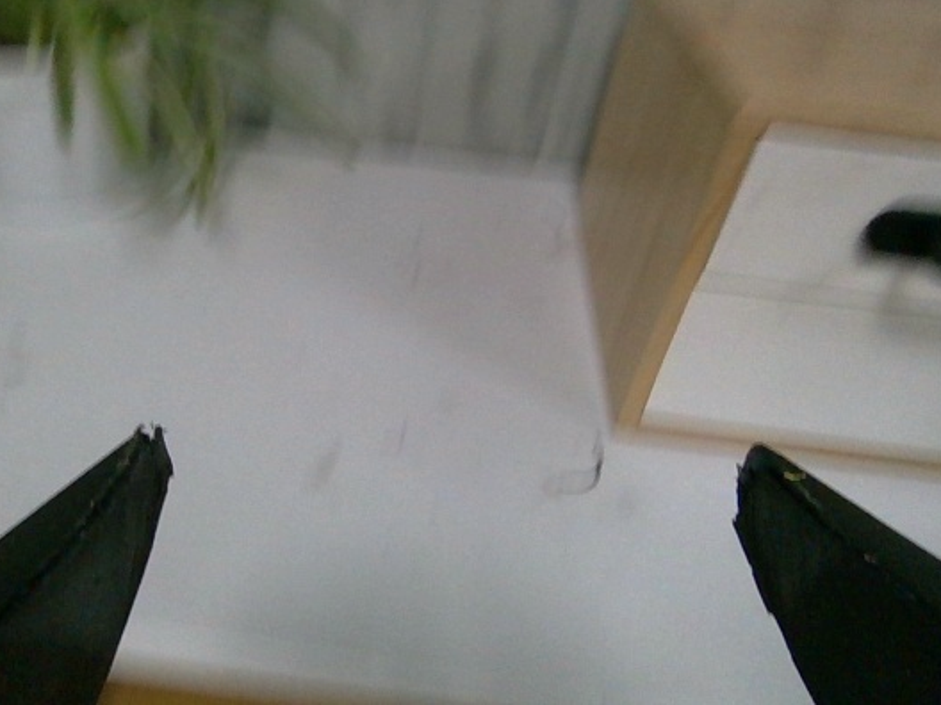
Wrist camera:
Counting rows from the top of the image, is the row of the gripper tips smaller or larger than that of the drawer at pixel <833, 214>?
Larger
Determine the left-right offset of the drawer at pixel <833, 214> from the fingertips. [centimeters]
Right: 19.9cm
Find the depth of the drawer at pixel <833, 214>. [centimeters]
About 32.1cm
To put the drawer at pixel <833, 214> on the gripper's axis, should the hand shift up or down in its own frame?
Down
